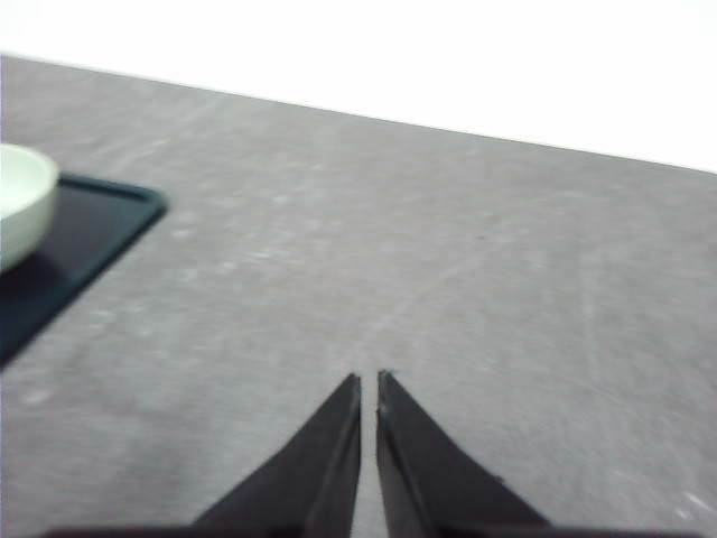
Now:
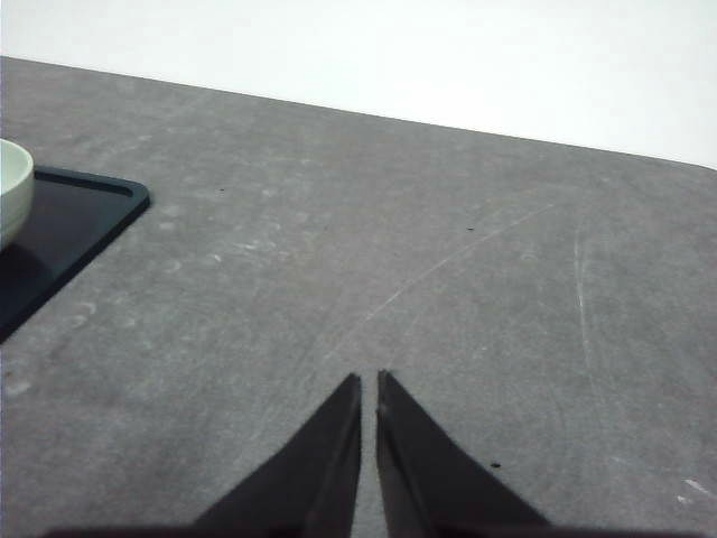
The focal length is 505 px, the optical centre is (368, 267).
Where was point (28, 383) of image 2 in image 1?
[47, 392]
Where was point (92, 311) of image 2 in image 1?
[109, 320]
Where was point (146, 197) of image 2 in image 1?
[162, 205]
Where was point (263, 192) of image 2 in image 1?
[276, 199]
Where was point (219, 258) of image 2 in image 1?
[232, 266]
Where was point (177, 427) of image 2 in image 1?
[190, 436]
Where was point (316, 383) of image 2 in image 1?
[325, 394]
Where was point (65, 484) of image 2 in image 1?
[84, 491]
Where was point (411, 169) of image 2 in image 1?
[422, 176]
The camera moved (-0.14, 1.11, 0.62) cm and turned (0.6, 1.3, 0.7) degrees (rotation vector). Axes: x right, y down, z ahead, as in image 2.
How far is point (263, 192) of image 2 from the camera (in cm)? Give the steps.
In image 1: (276, 199)
Lens distortion: small
With the camera's turn undone = (276, 199) rotated by (-0.6, -1.3, -0.7) degrees = (263, 205)
Shift in y = 205 - 192 = 13 px
Pixels from centre = 205 - 267 = -62 px
Depth = (focal length * move down - pixels from centre * move ahead) / shift = (505 * 1.11 - (-62) * 0.62) / 13 = (560.55 - (-38.44)) / 13 = 598.99 / 13 = 46.1 cm
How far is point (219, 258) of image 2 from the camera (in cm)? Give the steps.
In image 1: (232, 266)
Lens distortion: small
With the camera's turn undone = (232, 266) rotated by (-0.6, -1.3, -0.7) degrees = (220, 273)
Shift in y = 273 - 258 = 15 px
Pixels from centre = 273 - 267 = 6 px
Depth = (focal length * move down - pixels from centre * move ahead) / shift = (505 * 1.11 - 6 * 0.62) / 15 = (560.55 - 3.72) / 15 = 556.83 / 15 = 37.1 cm
